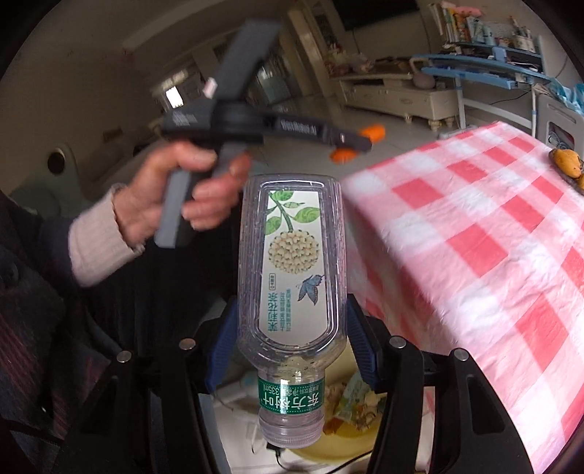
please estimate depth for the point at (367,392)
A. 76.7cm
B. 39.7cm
B
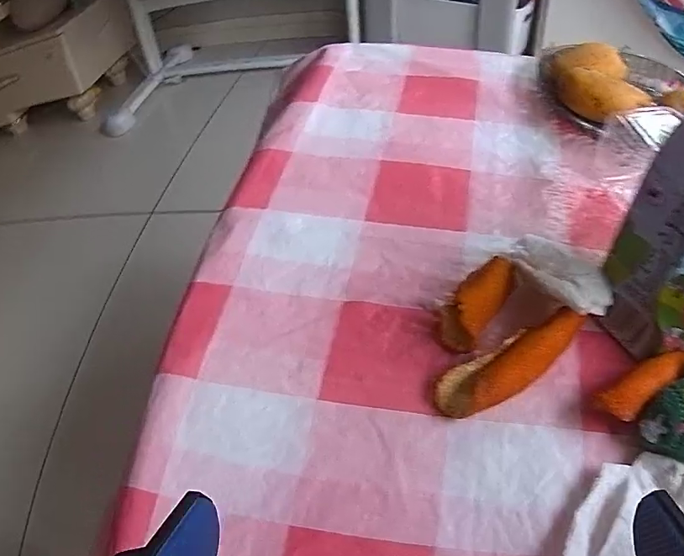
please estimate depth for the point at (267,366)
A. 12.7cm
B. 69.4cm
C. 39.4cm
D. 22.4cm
D
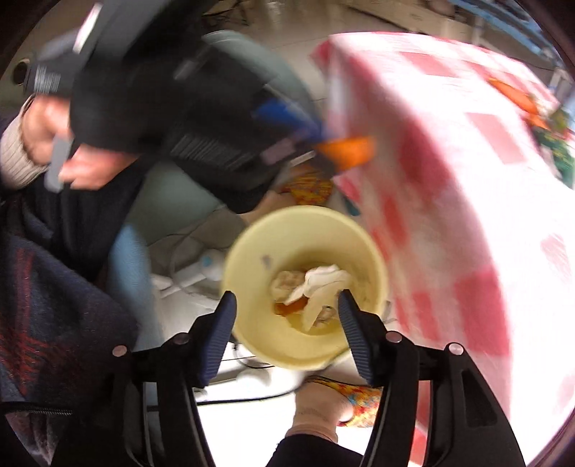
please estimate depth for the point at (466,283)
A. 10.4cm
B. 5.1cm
A
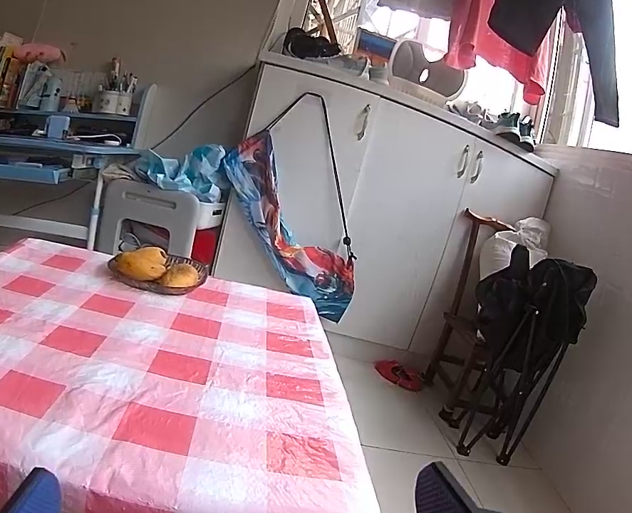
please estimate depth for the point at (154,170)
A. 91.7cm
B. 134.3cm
B
